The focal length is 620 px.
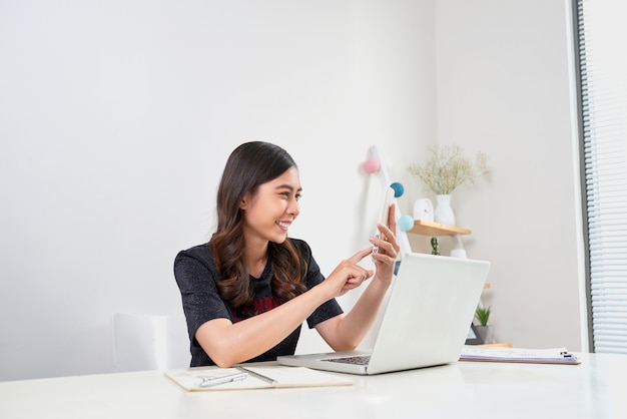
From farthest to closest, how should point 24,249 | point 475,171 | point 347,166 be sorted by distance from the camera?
point 475,171
point 347,166
point 24,249

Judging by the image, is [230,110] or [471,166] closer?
[230,110]

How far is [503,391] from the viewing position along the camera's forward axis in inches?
36.2

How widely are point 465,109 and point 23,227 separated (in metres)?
2.48

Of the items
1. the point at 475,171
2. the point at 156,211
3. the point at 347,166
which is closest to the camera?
the point at 156,211

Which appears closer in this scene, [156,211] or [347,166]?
[156,211]

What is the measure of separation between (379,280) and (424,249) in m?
1.87

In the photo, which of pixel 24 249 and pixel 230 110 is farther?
pixel 230 110

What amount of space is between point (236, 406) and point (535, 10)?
306 cm

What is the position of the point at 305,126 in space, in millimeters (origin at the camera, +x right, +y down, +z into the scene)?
(-32, -350, 2639)

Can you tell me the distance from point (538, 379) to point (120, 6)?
5.45ft

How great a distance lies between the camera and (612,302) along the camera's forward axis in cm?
298

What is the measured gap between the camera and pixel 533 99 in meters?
3.22

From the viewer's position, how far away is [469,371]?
116 centimetres

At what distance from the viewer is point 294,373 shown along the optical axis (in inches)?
41.6

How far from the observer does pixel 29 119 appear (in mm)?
1750

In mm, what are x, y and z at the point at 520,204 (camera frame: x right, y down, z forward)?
(1061, -23, 3195)

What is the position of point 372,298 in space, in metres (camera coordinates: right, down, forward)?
(0.15, 0.22, 1.56)

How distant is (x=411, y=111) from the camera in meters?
3.35

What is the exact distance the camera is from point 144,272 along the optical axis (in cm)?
197

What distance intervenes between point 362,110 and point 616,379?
2095 mm

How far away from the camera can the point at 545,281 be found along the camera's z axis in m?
3.08

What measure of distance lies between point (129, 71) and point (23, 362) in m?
0.93
